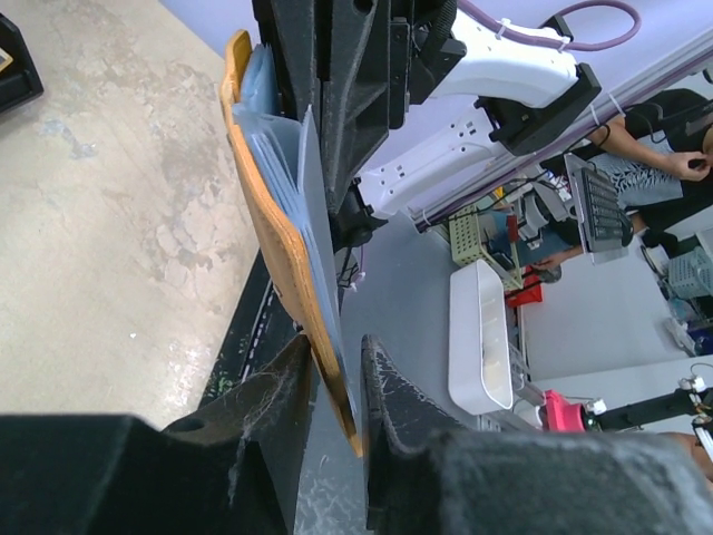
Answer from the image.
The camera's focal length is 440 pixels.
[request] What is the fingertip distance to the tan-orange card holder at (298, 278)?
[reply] 4.1 cm
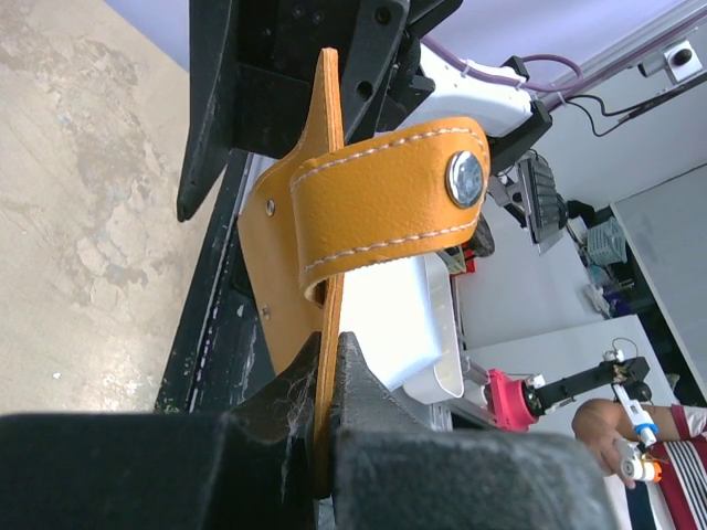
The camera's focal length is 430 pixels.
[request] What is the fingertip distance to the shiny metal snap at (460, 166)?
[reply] 8.0 cm
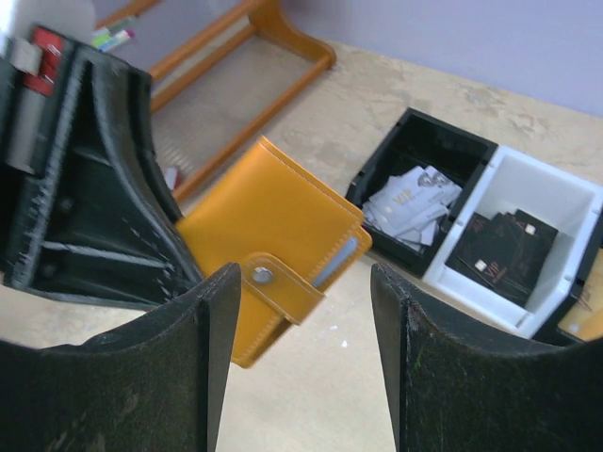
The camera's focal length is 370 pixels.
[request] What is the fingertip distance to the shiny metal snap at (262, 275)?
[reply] 3.4 cm
